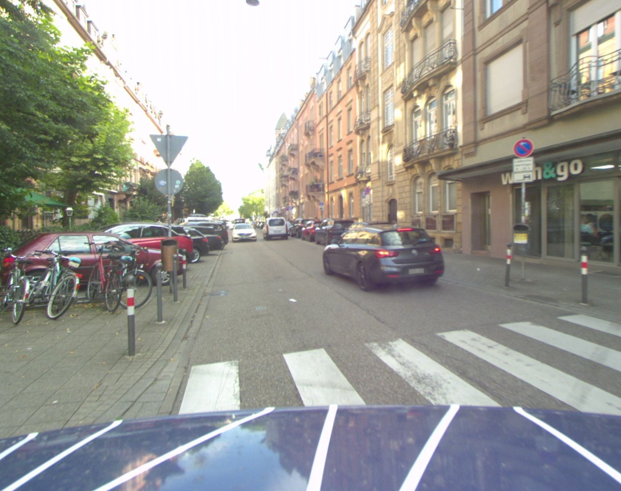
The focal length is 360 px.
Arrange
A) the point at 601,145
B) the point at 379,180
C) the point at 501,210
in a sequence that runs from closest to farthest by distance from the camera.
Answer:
the point at 601,145
the point at 501,210
the point at 379,180

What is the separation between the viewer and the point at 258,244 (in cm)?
2533

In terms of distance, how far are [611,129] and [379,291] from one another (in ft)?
23.2

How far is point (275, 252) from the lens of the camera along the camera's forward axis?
19343 mm

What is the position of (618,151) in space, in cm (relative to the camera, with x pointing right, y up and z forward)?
(691, 210, 748)

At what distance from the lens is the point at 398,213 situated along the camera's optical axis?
19897 mm

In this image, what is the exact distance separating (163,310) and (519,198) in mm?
10829

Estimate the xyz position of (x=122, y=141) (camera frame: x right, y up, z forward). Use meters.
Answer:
(-9.09, 5.11, 17.97)

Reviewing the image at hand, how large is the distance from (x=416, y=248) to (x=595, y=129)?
6.12m

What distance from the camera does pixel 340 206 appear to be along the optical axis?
29.9 metres

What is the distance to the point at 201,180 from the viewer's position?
64369 mm

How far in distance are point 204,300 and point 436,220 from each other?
1155 cm

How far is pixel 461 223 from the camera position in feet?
46.8

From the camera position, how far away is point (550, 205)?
38.5 feet

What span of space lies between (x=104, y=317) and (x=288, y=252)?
1247 centimetres

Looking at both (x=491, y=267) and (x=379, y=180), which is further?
(x=379, y=180)

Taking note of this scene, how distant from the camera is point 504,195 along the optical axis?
37.8 ft

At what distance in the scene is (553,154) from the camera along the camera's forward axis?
7.91m

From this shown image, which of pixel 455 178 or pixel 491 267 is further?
pixel 455 178

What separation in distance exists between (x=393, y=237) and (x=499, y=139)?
7514mm

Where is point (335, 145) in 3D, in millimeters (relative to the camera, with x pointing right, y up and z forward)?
(2508, 9697, 34226)

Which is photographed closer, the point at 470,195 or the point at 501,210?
the point at 501,210

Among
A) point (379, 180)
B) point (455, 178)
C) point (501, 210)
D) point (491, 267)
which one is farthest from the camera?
point (379, 180)
